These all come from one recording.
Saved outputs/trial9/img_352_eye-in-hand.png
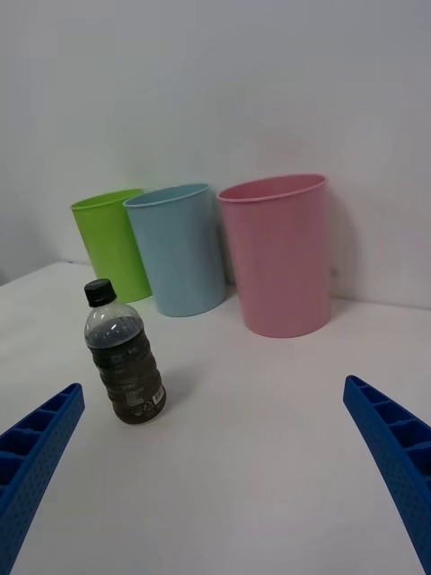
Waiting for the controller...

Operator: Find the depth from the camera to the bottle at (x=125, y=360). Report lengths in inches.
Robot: around 15.7 in
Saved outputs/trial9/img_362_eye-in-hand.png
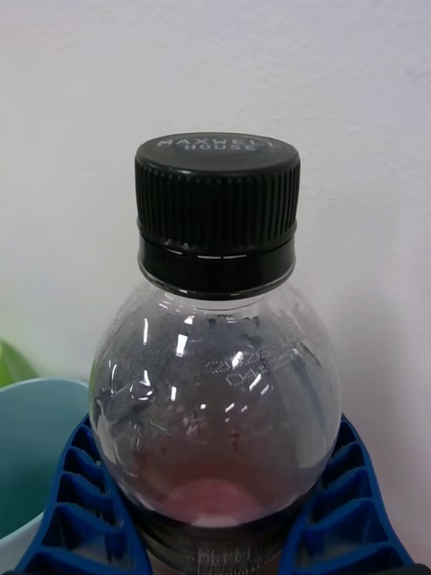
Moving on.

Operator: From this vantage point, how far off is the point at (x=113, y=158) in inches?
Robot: around 8.2 in
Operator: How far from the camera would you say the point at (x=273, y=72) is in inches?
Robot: around 5.7 in
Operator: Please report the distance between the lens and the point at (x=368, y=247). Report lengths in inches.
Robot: around 5.9 in
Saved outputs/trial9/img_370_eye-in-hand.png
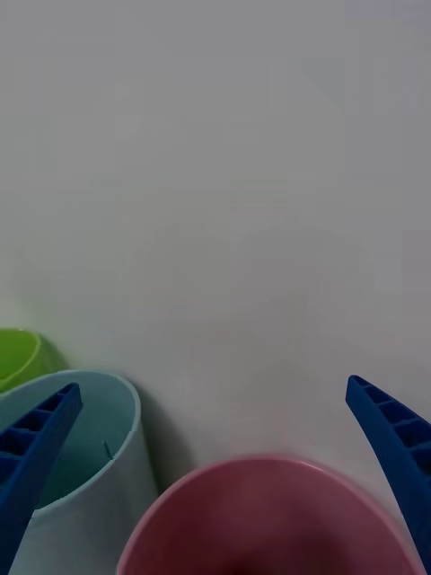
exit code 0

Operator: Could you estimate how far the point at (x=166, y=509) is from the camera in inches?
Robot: around 9.2 in
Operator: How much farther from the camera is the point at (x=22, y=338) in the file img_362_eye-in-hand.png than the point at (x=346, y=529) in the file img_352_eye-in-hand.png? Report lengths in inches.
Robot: 4.4 in
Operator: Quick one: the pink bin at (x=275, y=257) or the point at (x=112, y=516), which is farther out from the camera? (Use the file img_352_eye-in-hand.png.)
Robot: the pink bin at (x=275, y=257)
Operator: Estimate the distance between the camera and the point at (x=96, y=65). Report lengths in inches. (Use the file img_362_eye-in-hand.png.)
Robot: around 7.4 in
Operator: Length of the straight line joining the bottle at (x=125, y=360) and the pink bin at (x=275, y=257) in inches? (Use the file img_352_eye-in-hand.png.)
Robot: around 9.8 in
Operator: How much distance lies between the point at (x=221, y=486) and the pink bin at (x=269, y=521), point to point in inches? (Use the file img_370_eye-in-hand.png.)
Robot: around 1.9 in
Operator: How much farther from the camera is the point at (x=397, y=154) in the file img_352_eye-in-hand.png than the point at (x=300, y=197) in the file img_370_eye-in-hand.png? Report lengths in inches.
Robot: 11.9 in
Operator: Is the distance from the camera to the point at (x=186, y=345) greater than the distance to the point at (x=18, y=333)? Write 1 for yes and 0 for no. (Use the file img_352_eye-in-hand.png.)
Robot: 0
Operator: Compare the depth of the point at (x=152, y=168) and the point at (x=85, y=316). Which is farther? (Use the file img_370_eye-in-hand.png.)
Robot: the point at (x=85, y=316)
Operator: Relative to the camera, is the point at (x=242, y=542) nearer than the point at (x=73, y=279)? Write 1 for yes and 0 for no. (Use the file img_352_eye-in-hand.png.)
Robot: 1
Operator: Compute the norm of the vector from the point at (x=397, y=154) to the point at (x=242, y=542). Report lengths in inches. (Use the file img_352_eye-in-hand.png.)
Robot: around 19.8 in
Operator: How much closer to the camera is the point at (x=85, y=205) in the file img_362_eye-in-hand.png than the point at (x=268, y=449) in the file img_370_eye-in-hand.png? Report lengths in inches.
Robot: 1.6 in
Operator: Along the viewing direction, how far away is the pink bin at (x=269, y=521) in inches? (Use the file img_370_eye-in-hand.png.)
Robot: around 10.3 in
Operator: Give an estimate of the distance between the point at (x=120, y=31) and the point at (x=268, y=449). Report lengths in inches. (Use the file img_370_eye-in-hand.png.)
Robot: around 12.2 in
